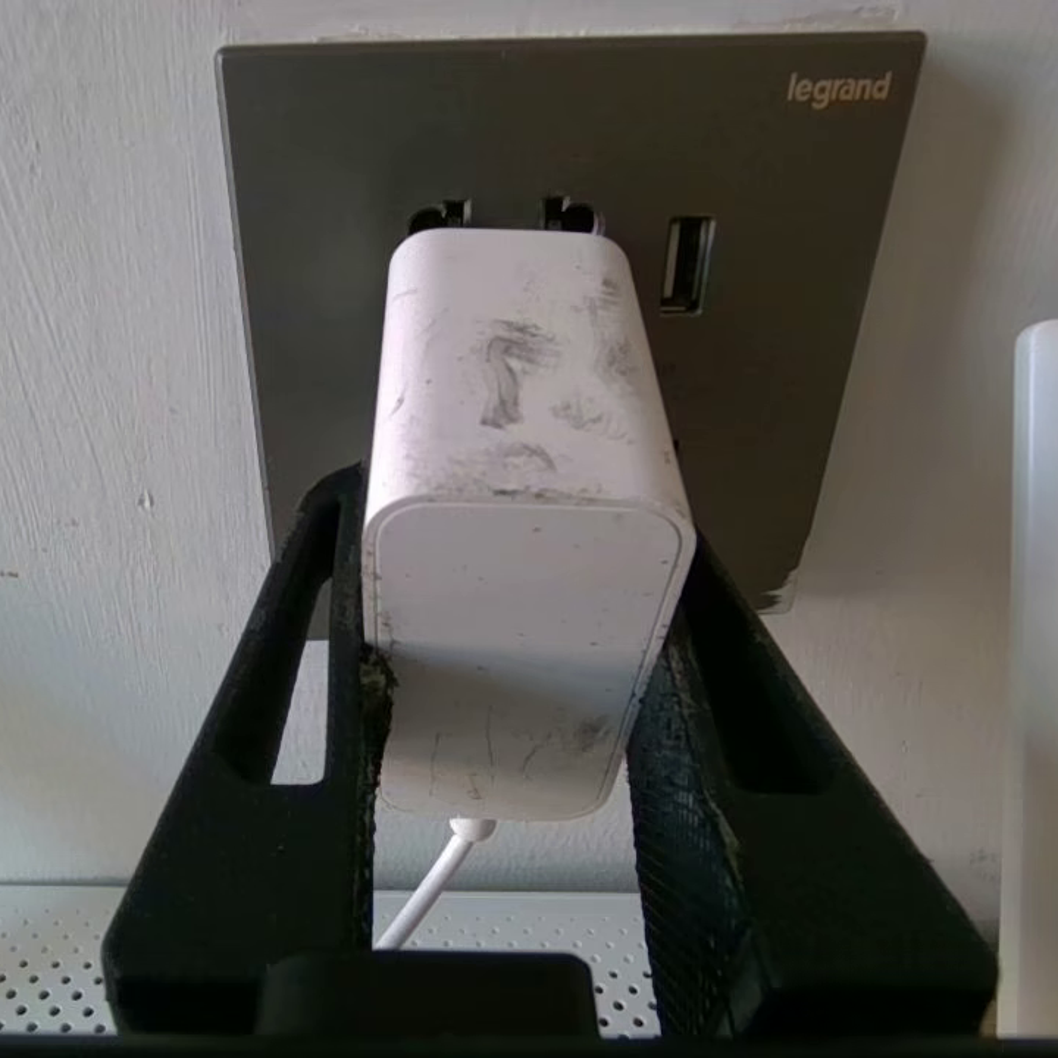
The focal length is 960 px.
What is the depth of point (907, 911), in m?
0.069
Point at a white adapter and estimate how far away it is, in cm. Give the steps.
Pixel: (526, 541)
Edge pixels: (365, 519), (692, 531)
Size in the image = sqrt((692 - 365)^2 + (531 - 519)^2) = 327 px
True size ≈ 3.0 cm
Distance = focal length * true size / size in the image = 960 * 3.0 / 327 = 8.8 cm
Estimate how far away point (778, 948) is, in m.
0.066
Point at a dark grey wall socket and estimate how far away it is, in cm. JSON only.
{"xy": [689, 144], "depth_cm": 12.0}
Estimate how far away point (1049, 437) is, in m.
0.114
